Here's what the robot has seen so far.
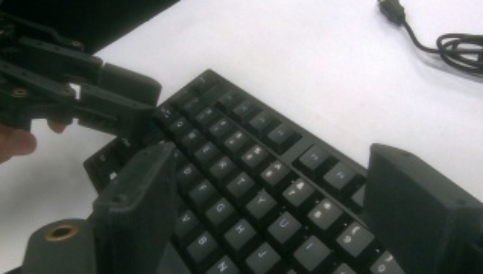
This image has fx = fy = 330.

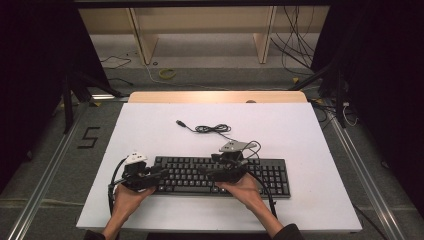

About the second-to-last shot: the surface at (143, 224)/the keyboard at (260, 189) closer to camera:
surface at (143, 224)
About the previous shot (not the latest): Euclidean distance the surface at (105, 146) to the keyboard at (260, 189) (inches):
5.3
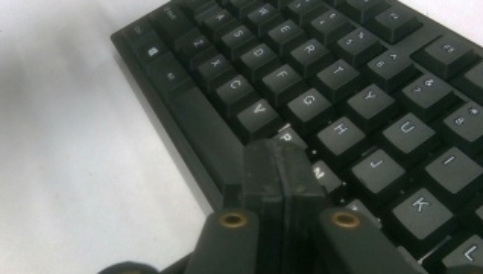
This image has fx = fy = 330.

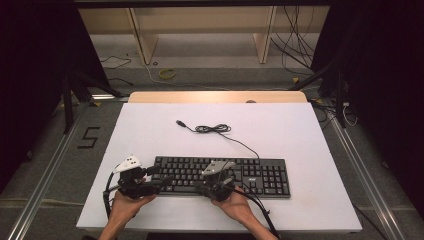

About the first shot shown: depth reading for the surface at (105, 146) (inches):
10.0
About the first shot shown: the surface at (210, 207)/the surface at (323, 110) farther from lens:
surface at (323, 110)
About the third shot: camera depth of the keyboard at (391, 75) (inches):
5.3
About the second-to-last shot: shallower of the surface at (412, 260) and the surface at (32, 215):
surface at (412, 260)
